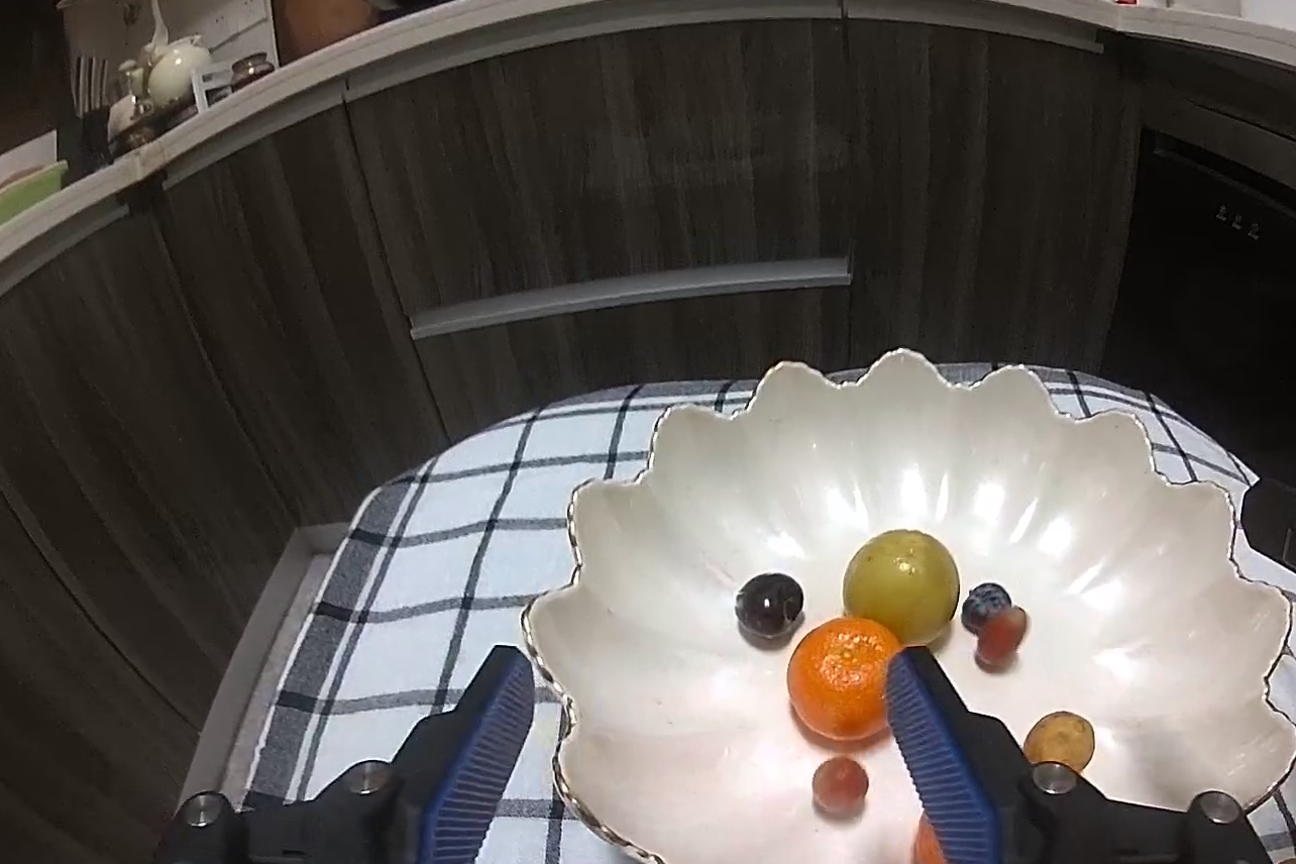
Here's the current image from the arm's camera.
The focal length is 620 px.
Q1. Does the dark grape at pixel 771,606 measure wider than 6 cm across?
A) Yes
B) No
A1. B

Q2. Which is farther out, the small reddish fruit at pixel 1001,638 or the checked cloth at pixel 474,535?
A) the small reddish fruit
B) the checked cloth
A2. B

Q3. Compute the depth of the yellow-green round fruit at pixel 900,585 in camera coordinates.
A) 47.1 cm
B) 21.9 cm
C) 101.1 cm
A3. B

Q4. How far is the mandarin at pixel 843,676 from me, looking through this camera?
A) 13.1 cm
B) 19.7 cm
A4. B

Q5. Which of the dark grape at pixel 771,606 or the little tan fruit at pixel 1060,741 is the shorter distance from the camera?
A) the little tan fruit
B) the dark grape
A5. A

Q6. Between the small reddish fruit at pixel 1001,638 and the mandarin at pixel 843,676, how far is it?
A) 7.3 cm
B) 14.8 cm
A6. A

